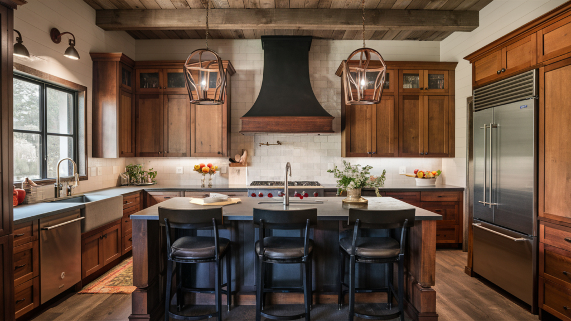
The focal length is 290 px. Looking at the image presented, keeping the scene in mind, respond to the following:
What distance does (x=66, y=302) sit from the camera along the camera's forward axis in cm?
270

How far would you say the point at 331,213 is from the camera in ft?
7.41

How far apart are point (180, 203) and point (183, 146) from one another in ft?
7.08

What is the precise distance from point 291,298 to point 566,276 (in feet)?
7.20

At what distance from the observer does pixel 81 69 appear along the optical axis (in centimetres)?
379

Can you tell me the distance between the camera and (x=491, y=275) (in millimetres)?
3008

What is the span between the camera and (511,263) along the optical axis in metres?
2.74

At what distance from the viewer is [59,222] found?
8.59 feet

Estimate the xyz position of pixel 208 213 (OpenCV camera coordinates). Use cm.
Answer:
(-56, 38, 207)

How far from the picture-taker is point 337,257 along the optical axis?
2570 mm

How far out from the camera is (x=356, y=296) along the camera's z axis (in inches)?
103

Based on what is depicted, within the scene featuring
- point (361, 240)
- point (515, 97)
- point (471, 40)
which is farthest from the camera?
point (471, 40)

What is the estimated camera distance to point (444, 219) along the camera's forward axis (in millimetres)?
4332

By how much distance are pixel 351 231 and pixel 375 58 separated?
3.34 metres

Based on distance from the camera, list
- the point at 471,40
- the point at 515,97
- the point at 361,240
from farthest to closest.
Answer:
the point at 471,40
the point at 515,97
the point at 361,240

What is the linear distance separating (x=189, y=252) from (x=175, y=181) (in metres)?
3.11

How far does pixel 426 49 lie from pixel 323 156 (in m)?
2.60

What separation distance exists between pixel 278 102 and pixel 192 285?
113 inches

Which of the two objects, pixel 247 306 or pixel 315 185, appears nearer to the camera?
pixel 247 306

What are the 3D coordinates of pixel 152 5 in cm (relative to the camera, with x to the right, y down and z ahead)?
(-181, -211, 391)

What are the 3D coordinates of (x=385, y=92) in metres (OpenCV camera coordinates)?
(1.58, -1.07, 4.57)

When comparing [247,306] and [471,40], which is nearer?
[247,306]

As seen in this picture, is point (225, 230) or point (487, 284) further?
point (487, 284)
